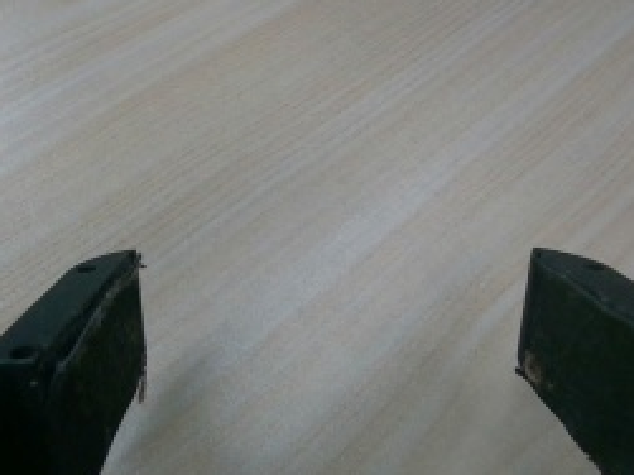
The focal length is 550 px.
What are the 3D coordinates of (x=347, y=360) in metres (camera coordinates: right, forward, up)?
(0.006, 0.119, -0.027)

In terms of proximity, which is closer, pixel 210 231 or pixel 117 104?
pixel 210 231

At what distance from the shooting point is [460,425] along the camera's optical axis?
0.11 metres

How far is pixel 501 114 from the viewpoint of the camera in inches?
6.29

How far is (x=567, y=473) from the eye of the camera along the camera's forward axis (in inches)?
4.34

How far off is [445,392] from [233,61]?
11.2cm

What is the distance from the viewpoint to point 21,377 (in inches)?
2.36

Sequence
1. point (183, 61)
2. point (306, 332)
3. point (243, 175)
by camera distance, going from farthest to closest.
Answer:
point (183, 61)
point (243, 175)
point (306, 332)

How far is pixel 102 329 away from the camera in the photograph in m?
0.08

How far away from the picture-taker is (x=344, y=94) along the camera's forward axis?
0.16m

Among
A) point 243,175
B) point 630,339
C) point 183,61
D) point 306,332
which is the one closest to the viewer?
point 630,339

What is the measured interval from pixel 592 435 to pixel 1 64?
17.6 cm

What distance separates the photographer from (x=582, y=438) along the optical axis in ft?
0.27

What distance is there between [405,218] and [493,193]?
2.5 centimetres

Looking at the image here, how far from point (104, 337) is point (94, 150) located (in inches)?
3.28

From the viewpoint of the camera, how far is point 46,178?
13.9cm

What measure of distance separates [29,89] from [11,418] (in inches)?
4.89

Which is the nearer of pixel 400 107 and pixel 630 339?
pixel 630 339

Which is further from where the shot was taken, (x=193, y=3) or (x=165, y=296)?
(x=193, y=3)

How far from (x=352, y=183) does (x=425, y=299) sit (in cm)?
3.6

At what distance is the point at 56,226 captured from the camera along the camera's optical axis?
0.13 metres

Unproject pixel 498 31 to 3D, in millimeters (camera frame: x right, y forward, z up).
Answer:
(58, 179, 66)

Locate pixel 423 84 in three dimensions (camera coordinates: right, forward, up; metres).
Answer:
(0.031, 0.165, 0.045)
